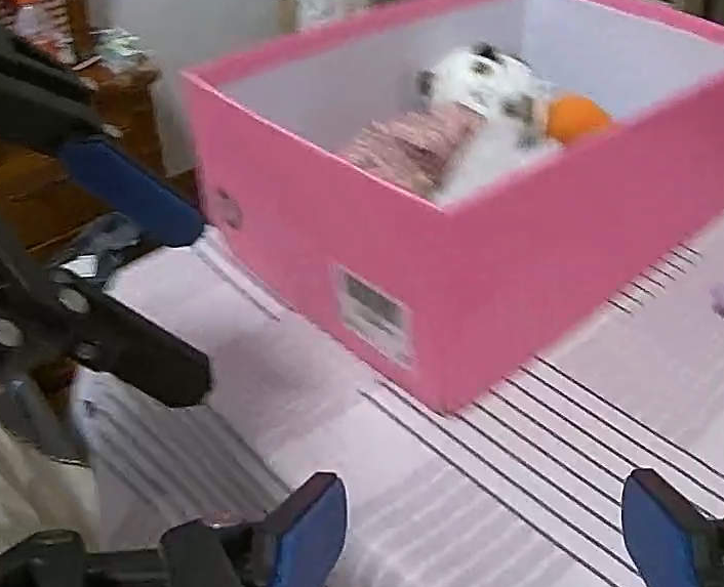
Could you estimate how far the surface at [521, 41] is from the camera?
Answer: 56.0cm.
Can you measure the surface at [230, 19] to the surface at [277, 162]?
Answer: 142.0cm.
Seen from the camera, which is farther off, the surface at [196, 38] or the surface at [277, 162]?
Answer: The surface at [196, 38].
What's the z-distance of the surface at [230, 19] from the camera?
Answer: 162.6cm.
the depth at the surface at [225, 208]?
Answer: 42.5cm.
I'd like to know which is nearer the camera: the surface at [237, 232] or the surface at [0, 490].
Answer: The surface at [237, 232].
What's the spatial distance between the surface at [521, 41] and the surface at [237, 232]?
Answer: 28.3cm.
